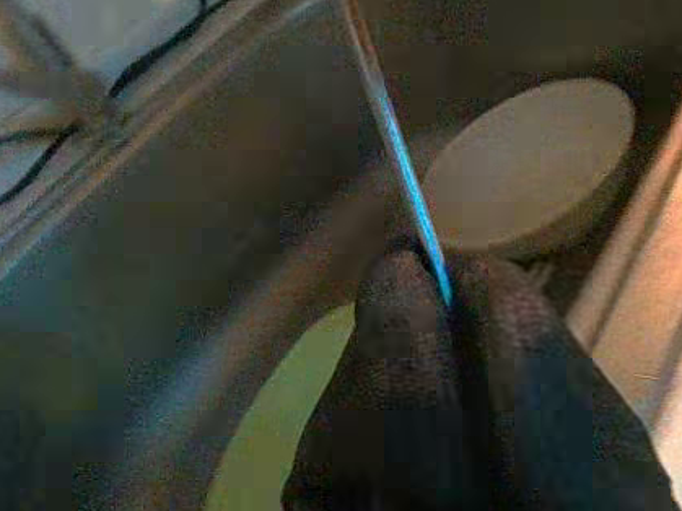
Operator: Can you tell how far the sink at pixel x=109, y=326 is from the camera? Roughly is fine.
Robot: 45 cm
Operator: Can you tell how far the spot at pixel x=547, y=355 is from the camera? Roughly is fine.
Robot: 7 cm
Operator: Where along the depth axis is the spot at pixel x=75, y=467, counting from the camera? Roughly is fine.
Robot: 41 cm
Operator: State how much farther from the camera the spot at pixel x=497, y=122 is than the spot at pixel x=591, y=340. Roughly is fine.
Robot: 34 cm
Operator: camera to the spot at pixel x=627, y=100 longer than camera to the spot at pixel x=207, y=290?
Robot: no
